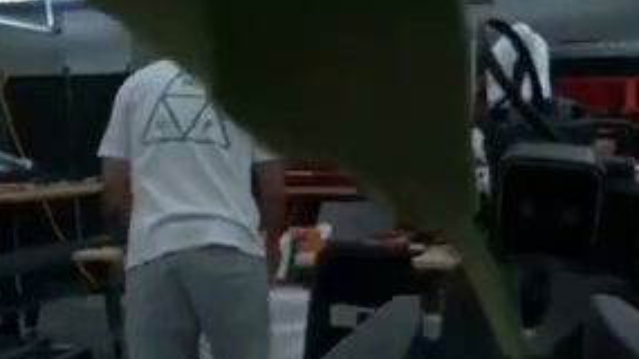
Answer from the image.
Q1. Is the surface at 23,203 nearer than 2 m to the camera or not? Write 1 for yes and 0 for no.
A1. 0

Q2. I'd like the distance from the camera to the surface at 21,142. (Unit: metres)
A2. Maybe 4.86 m.

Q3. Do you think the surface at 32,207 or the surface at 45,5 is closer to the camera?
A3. I'd say the surface at 32,207.

